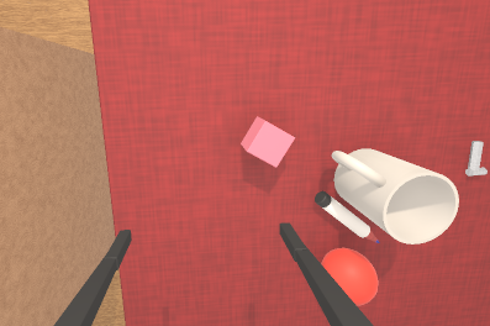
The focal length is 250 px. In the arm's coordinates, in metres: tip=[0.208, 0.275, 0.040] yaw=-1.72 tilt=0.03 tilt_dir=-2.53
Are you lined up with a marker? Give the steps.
Marker: pixel (344, 215)
Going straight down, the gripper lands at: (200, 162)
Error right in the picture: about 0.160 m
Error up in the picture: about -0.066 m
Picture right, in the arm's axes = (cos(yaw), sin(yaw)) = (cos(-1.72), sin(-1.72)) = (-0.149, -0.989)
Picture up, in the arm's axes = (-sin(yaw), cos(yaw)) = (0.989, -0.149)
Move = error right * picture right + error up * picture up = 0.160 * (-0.149, -0.989) + (-0.066) * (0.989, -0.149) = (-0.089, -0.148) m
New position = tip + move = (0.208, 0.275) + (-0.089, -0.148) = (0.119, 0.127) m
Distance to move = sqrt((-0.089)^2 + (-0.148)^2) = 0.173 m
Lined up (within 0.02 m)? 0.173 >= 0.02, so no
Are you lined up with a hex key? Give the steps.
Hex key: pixel (475, 159)
Going straight down, the gripper lands at: (200, 162)
Error right in the picture: about 0.314 m
Error up in the picture: about -0.011 m
Picture right, in the arm's axes = (cos(yaw), sin(yaw)) = (cos(-1.72), sin(-1.72)) = (-0.149, -0.989)
Picture up, in the arm's axes = (-sin(yaw), cos(yaw)) = (0.989, -0.149)
Move = error right * picture right + error up * picture up = 0.314 * (-0.149, -0.989) + (-0.011) * (0.989, -0.149) = (-0.058, -0.309) m
New position = tip + move = (0.208, 0.275) + (-0.058, -0.309) = (0.150, -0.034) m
Distance to move = sqrt((-0.058)^2 + (-0.309)^2) = 0.314 m
Lined up (within 0.02 m)? 0.314 >= 0.02, so no
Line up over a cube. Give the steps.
Cube: pixel (267, 142)
Going straight down, the gripper lands at: (200, 162)
Error right in the picture: about 0.064 m
Error up in the picture: about 0.027 m
Picture right, in the arm's axes = (cos(yaw), sin(yaw)) = (cos(-1.72), sin(-1.72)) = (-0.149, -0.989)
Picture up, in the arm's axes = (-sin(yaw), cos(yaw)) = (0.989, -0.149)
Move = error right * picture right + error up * picture up = 0.064 * (-0.149, -0.989) + 0.027 * (0.989, -0.149) = (0.017, -0.067) m
New position = tip + move = (0.208, 0.275) + (0.017, -0.067) = (0.225, 0.208) m
Distance to move = sqrt(0.017^2 + (-0.067)^2) = 0.069 m
Lined up before moving (within 0.02 m)? 0.069 >= 0.02, so no
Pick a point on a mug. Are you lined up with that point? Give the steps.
Mug: pixel (407, 206)
Going straight down, the gripper lands at: (200, 162)
Error right in the picture: about 0.211 m
Error up in the picture: about -0.046 m
Picture right, in the arm's axes = (cos(yaw), sin(yaw)) = (cos(-1.72), sin(-1.72)) = (-0.149, -0.989)
Picture up, in the arm's axes = (-sin(yaw), cos(yaw)) = (0.989, -0.149)
Move = error right * picture right + error up * picture up = 0.211 * (-0.149, -0.989) + (-0.046) * (0.989, -0.149) = (-0.077, -0.202) m
New position = tip + move = (0.208, 0.275) + (-0.077, -0.202) = (0.131, 0.073) m
Distance to move = sqrt((-0.077)^2 + (-0.202)^2) = 0.216 m
Lined up (within 0.02 m)? 0.216 >= 0.02, so no
